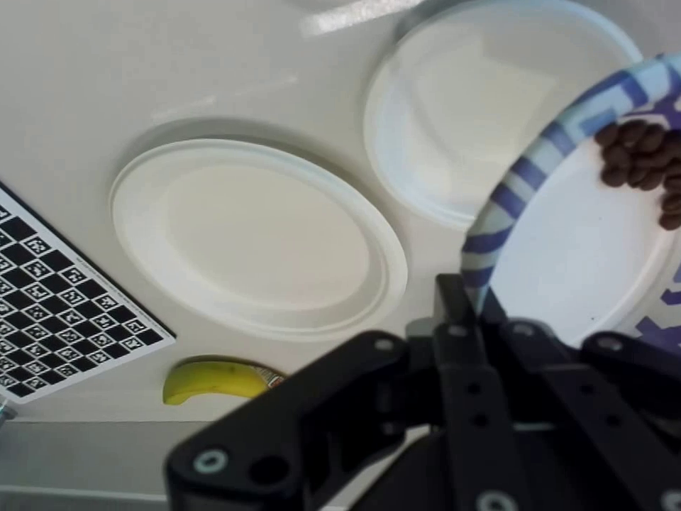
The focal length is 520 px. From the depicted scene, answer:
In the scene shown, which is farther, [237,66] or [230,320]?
[230,320]

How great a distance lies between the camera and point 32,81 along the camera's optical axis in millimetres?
328

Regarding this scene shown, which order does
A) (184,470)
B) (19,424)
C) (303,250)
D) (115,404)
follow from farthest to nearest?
(19,424)
(115,404)
(303,250)
(184,470)

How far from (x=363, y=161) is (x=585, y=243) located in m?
0.170

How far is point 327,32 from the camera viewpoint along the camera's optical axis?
26.5cm

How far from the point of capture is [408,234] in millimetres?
362

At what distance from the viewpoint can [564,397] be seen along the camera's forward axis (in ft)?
0.303

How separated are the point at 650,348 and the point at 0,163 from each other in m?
0.428

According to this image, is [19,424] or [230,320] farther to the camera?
[19,424]

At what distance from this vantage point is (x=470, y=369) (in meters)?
0.102

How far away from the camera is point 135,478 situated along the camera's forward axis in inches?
29.46

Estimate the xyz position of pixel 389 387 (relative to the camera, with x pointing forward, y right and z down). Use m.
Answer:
(0.118, 0.011, 0.030)

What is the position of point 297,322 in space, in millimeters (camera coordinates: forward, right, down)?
(473, -38, 61)

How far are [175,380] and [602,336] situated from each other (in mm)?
555

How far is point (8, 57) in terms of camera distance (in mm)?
317

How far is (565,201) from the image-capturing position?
16.8 cm

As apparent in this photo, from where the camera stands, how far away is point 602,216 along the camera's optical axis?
0.569 ft

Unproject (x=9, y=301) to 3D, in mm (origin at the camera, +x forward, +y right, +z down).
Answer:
(497, -306, 42)

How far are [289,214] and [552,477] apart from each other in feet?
0.996

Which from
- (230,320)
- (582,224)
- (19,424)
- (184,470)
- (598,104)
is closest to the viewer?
(184,470)

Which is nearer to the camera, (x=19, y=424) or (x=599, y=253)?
(x=599, y=253)

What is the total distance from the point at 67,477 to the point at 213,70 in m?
0.746

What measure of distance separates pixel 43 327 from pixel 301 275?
0.939 feet
